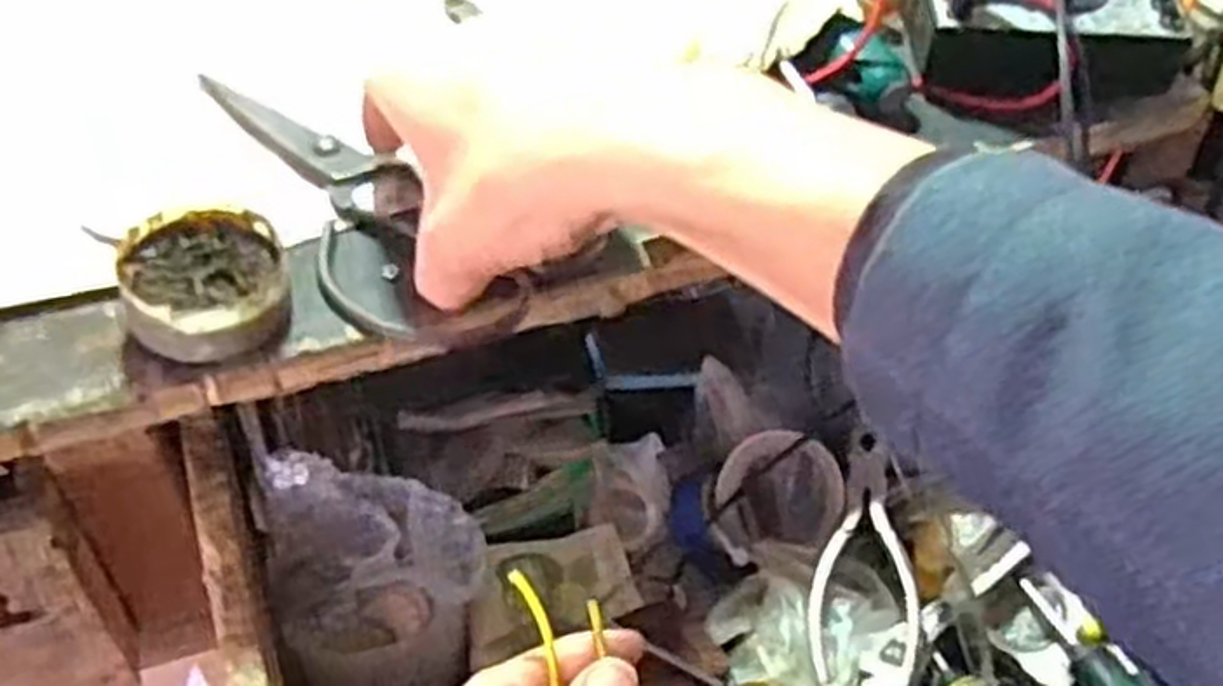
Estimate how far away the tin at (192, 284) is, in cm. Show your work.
Edges: (118, 284), (290, 284)
Physical span ≈ 5.8 cm
Span in pixels = 290 − 118 = 172 px
Focal length ≈ 1180 px
Distance from the camera = focal length × physical span / span in pixels = 1180 × 5.8 / 172 = 39.8 cm
